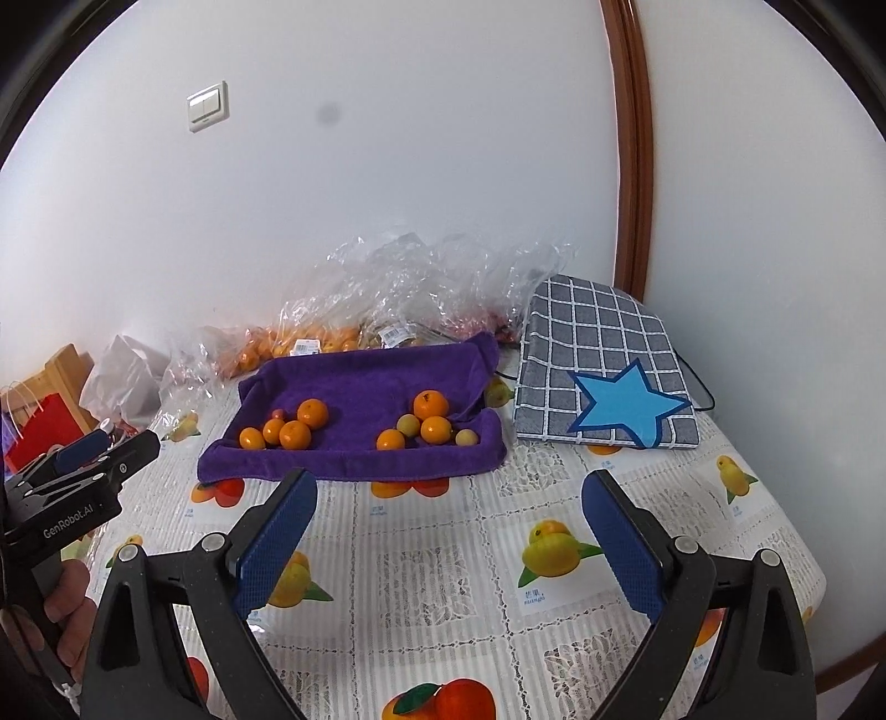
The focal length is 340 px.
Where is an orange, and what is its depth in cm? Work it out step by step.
Pixel: (429, 403)
Edges: (413, 408), (447, 400)
Size in pixels = sqrt((447 - 413)^2 + (408 - 400)^2) = 35 px
Actual size: about 4.1 cm
Depth = focal length * actual size / size in pixels = 340 * 4.1 / 35 = 39.8 cm
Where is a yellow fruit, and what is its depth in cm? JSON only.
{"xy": [552, 556], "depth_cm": 26.3}
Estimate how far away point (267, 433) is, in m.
0.38
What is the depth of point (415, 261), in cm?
55.3
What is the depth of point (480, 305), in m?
0.52
